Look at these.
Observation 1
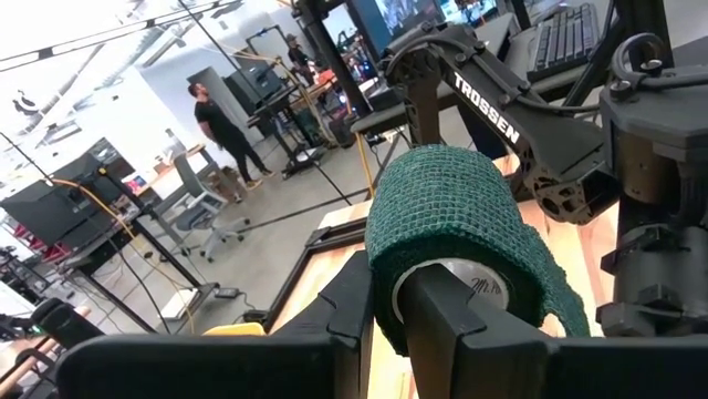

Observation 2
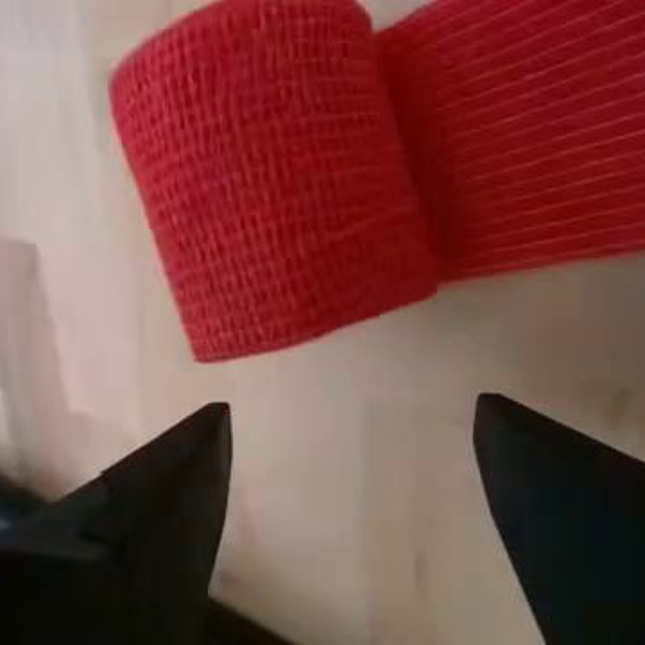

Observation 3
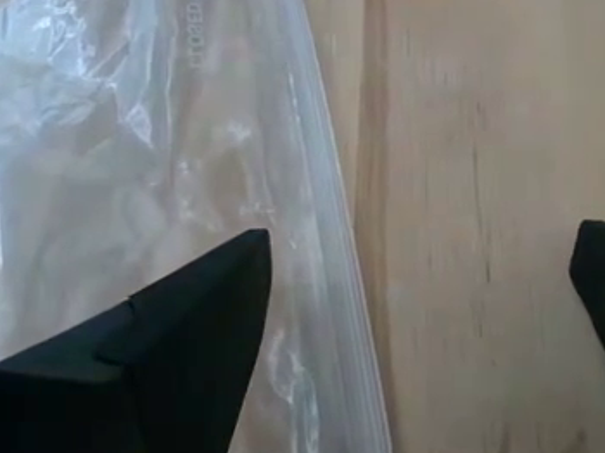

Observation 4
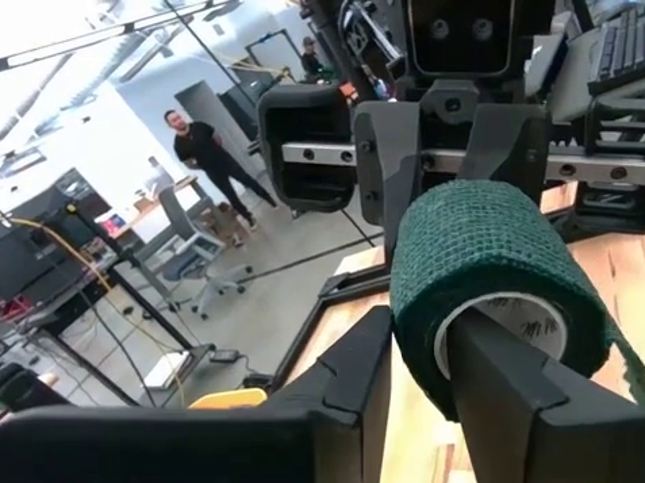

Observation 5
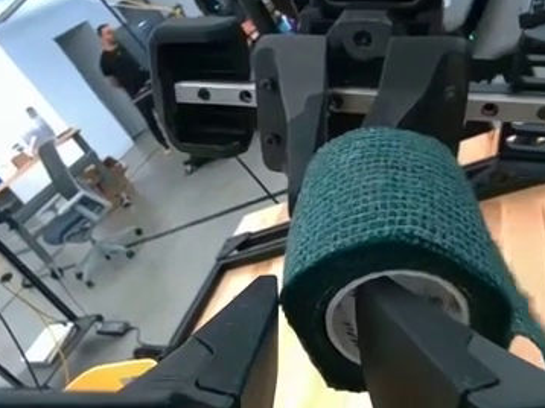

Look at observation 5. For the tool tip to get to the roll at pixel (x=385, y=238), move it 0.5 in right, 0.7 in up and 0.2 in back.
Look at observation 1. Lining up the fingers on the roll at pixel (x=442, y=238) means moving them 0.4 in right and 0.7 in up.
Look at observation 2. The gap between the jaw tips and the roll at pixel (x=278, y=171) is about 2.0 in.
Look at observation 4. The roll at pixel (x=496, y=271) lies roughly 0.9 in from the fingertips.
